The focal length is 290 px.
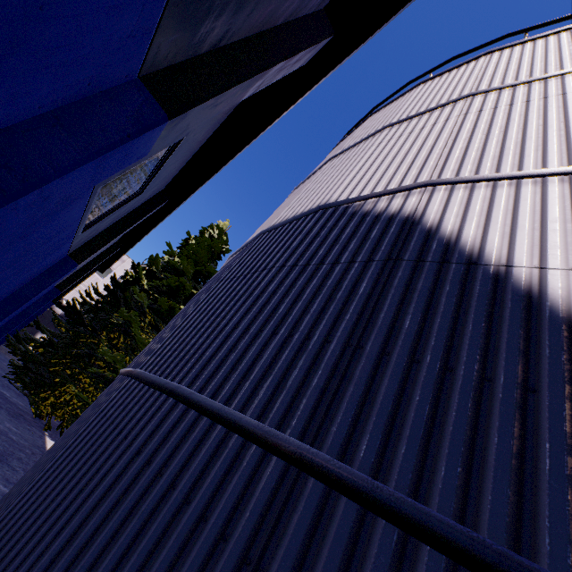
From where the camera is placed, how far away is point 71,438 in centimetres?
337

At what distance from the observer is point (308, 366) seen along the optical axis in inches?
81.6

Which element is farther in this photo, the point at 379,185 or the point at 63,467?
the point at 379,185

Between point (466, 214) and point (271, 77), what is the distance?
4.74 metres

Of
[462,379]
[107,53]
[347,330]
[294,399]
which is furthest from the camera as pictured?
[107,53]

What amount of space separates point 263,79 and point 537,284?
17.4 ft

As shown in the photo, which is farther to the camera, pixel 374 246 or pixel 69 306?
pixel 69 306

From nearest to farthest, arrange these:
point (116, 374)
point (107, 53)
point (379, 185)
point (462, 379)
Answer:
point (462, 379) → point (107, 53) → point (379, 185) → point (116, 374)

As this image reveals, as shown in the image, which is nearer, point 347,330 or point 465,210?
point 347,330

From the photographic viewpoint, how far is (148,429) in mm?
2383

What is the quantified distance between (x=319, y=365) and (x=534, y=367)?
1.21 metres

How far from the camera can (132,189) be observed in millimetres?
9258

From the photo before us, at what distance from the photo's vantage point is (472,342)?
5.72 feet

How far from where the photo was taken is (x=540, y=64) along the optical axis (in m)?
4.88

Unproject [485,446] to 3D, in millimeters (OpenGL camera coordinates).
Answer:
(947, -760, -1355)

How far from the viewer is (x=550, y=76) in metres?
4.30

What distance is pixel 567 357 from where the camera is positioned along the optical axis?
59.4 inches

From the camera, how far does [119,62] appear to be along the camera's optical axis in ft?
9.11

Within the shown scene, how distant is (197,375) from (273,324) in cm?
83

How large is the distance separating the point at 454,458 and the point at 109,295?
52.0 feet

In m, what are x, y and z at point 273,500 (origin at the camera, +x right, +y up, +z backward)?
(-0.07, -1.13, -1.50)

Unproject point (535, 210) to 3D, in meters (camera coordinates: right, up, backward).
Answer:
(2.08, 0.63, -2.38)

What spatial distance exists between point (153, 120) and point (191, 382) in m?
2.96
